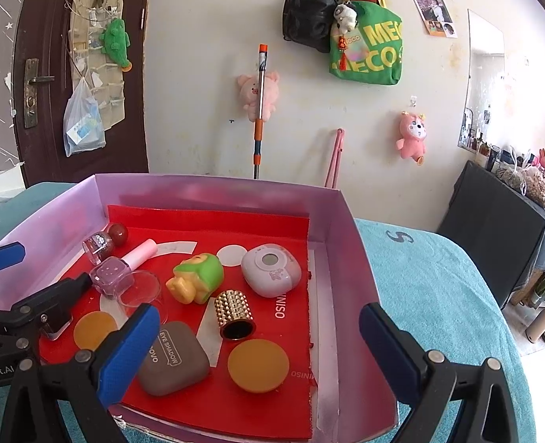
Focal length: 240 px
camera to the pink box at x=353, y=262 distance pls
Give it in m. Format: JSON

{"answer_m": 0.167}

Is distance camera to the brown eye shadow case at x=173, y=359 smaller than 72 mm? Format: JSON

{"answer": false}

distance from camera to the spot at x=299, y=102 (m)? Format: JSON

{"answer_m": 1.037}

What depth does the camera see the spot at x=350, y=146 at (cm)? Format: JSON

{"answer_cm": 110.4}

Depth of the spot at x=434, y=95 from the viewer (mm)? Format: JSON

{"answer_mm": 889}

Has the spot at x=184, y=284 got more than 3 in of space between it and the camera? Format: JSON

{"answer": true}

